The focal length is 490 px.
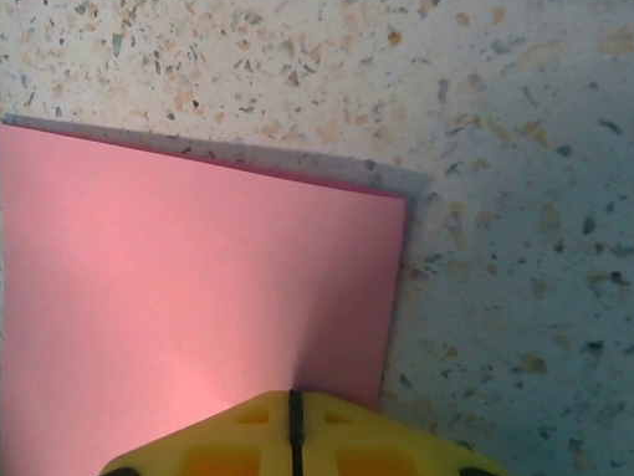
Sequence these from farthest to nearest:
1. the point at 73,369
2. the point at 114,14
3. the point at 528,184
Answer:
the point at 73,369 → the point at 114,14 → the point at 528,184

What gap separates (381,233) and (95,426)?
0.288 feet

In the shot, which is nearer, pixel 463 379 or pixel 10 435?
pixel 463 379

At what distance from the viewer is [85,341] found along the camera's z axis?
113 mm

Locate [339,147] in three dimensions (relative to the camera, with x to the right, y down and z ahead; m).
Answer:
(0.004, -0.015, 0.083)

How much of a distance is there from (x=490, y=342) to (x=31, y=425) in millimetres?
120

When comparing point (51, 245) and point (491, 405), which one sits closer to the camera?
point (491, 405)

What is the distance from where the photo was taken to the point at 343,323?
87 mm

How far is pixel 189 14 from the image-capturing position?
0.293 feet

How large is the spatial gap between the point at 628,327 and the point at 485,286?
2.0 centimetres

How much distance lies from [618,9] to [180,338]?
9.3 centimetres

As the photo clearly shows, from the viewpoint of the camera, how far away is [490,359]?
0.080 metres

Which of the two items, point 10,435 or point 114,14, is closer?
point 114,14

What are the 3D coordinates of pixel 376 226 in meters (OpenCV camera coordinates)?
(0.010, -0.002, 0.082)

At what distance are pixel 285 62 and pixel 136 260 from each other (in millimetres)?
52

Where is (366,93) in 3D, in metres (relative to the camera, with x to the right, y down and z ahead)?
(0.008, -0.024, 0.080)

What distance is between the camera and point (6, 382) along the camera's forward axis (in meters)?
0.128

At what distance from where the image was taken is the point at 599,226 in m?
0.071

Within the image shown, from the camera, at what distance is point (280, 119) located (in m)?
0.086

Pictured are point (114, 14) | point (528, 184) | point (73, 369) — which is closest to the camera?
point (528, 184)

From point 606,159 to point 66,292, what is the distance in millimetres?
111

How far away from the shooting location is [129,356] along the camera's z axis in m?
0.108

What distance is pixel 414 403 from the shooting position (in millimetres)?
86
